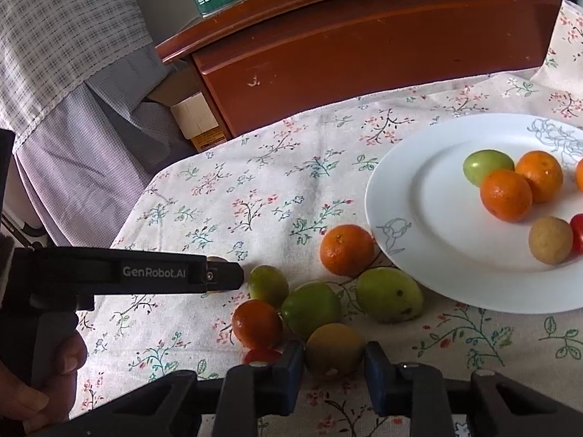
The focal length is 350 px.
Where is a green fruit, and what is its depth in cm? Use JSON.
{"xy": [387, 293], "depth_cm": 17.3}
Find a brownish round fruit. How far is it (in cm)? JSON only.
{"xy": [256, 321], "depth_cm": 18.6}
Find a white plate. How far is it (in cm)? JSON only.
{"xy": [429, 220], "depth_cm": 22.0}
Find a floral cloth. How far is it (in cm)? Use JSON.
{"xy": [229, 188], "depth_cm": 34.8}
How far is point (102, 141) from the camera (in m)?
0.468
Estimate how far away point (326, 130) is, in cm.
34.8
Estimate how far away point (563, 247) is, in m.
0.154
